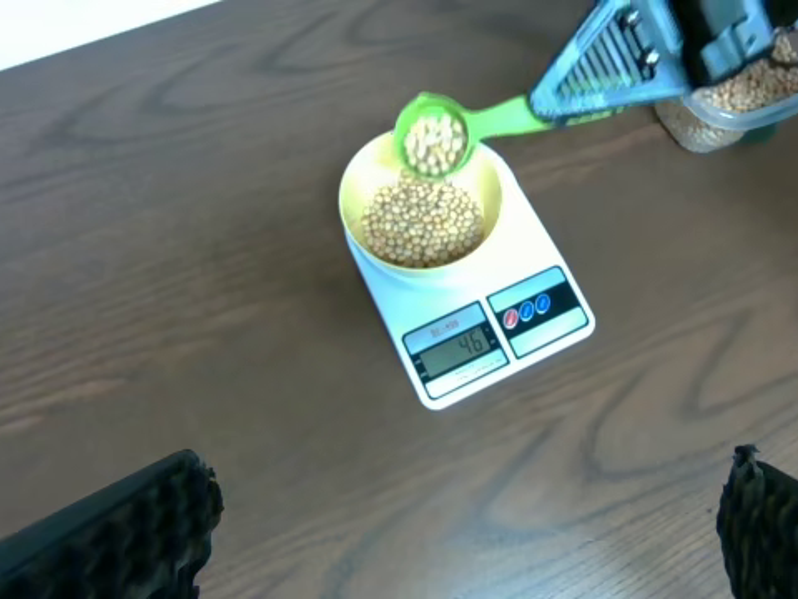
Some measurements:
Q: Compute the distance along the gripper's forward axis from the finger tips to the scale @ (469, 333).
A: 0.29m in the pointing direction.
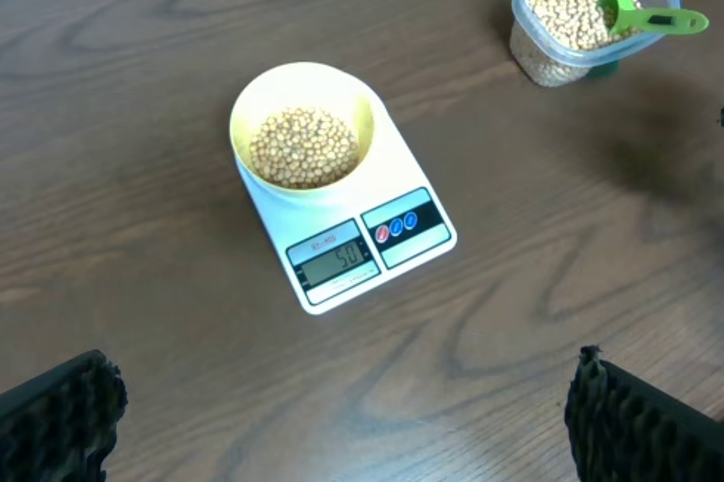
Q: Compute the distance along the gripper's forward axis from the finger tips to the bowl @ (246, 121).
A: 0.33m in the pointing direction.
